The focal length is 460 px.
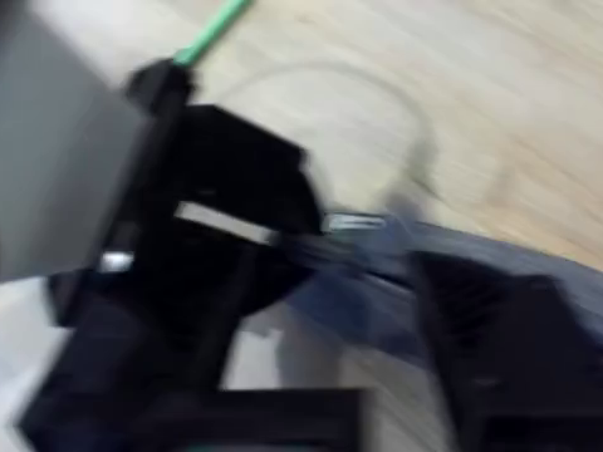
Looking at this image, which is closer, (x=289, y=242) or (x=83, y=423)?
(x=83, y=423)

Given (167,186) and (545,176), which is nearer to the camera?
(167,186)

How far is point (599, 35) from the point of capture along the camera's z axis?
315mm

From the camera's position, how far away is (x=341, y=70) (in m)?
0.355

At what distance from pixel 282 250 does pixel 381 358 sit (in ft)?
0.375

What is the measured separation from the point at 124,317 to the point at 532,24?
0.340 metres

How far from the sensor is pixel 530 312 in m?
0.133

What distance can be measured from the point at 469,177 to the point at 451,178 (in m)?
0.012

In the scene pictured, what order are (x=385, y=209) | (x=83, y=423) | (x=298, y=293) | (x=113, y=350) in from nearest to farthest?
1. (x=83, y=423)
2. (x=113, y=350)
3. (x=298, y=293)
4. (x=385, y=209)

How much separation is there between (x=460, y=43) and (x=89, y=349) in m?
0.323

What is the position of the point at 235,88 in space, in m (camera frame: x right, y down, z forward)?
(-0.053, -0.111, 0.372)

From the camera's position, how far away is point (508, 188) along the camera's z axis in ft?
1.005

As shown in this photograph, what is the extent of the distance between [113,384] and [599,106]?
0.336 metres

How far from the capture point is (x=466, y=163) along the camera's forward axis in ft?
1.038

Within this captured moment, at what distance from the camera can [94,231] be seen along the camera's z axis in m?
0.150

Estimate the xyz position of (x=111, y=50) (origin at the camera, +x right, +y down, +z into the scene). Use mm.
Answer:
(-167, -155, 410)

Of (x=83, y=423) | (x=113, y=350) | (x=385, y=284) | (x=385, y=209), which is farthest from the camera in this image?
(x=385, y=209)

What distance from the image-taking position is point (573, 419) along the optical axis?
10.2 cm

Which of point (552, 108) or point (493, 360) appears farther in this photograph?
point (552, 108)

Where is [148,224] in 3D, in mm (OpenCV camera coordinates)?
(-55, -1, 170)

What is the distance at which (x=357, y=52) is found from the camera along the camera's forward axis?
355mm

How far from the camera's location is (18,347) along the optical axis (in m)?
0.362

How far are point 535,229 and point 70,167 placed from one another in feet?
0.909
